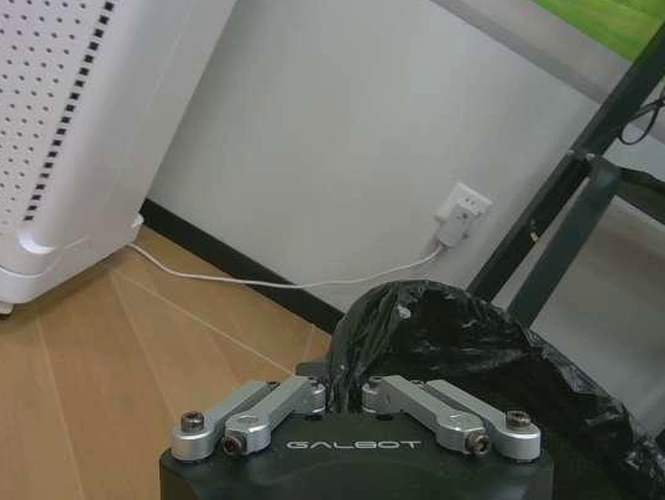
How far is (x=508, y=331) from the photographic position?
0.26m

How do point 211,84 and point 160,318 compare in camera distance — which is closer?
point 160,318

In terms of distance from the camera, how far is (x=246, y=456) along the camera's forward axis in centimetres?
14.6

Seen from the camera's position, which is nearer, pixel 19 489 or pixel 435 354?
pixel 435 354

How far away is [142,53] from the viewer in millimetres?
534

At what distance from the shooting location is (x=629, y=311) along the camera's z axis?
1.05 meters

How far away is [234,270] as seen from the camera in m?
1.08

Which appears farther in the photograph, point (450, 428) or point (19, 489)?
point (19, 489)

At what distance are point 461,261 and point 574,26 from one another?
490mm

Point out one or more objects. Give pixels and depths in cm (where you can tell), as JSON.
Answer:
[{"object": "bin", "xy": [471, 363], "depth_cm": 26.7}, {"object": "white cable", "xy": [287, 286]}]

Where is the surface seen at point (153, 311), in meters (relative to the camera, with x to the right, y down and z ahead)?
(-0.309, 0.107, 0.829)

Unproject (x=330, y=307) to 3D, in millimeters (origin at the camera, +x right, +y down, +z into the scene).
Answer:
(-5, 131, 1103)

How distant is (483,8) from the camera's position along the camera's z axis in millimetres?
923

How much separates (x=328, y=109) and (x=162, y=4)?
0.51 m

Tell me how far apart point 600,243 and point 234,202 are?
77.4 cm

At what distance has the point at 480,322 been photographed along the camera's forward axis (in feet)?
0.86

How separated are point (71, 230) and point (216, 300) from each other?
40.7 centimetres

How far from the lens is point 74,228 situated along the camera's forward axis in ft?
2.01
